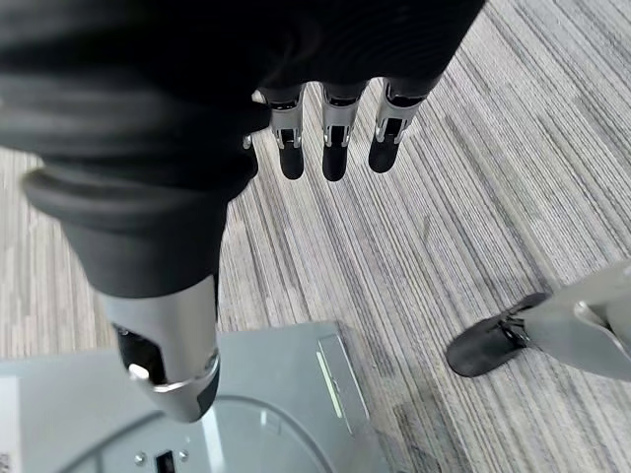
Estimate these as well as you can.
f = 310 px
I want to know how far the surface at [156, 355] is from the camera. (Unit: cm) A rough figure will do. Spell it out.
seven centimetres
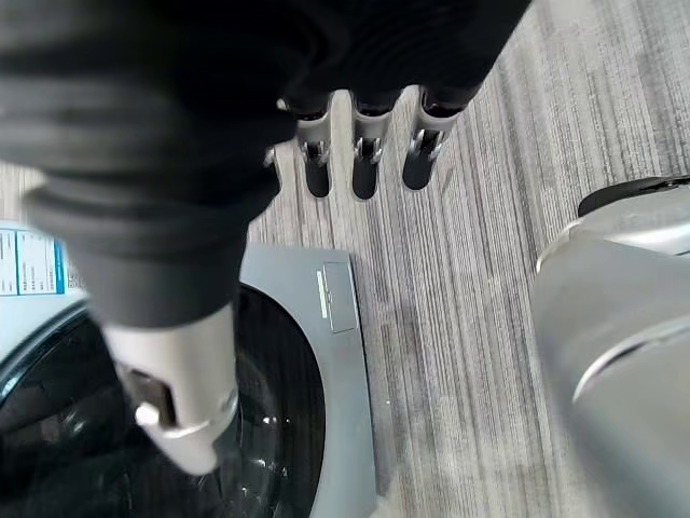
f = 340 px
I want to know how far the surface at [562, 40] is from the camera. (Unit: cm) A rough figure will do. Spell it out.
fifty-three centimetres
